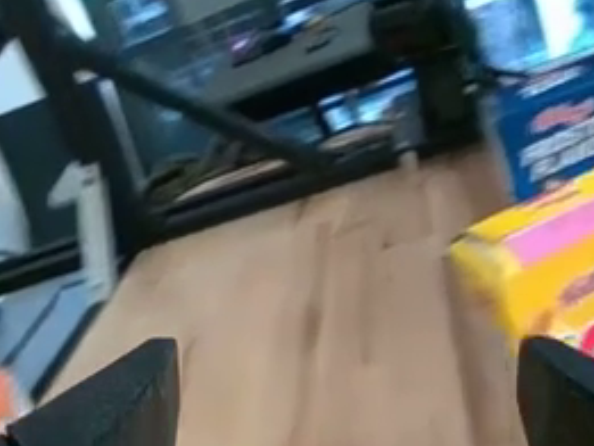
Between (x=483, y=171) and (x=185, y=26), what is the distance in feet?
4.62

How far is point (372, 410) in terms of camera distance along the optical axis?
405 millimetres

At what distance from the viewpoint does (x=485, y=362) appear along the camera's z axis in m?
0.41

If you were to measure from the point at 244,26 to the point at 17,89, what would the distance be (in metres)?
1.90

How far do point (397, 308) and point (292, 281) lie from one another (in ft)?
0.40

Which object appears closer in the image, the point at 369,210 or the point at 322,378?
the point at 322,378

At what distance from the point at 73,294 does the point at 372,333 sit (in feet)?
1.29

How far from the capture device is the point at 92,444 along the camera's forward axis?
0.07m

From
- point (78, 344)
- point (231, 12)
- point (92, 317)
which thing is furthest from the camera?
point (231, 12)

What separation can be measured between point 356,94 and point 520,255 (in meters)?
0.90

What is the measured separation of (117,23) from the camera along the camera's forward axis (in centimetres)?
190.3

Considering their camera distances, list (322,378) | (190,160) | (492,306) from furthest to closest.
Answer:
(190,160)
(322,378)
(492,306)

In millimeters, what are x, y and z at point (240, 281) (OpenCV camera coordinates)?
(-49, 50, 632)

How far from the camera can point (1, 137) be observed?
11.265 ft

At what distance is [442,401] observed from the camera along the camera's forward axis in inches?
15.30

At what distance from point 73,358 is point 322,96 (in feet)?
2.07

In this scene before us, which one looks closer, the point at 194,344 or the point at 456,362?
the point at 456,362

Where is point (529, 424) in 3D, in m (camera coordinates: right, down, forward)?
(0.032, 0.028, 0.101)

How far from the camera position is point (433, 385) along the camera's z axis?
404mm

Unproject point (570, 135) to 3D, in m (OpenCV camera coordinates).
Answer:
(0.143, -0.046, 0.389)

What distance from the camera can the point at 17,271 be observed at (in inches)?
33.90

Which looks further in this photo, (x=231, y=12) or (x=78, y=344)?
(x=231, y=12)

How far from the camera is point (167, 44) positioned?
6.331 feet
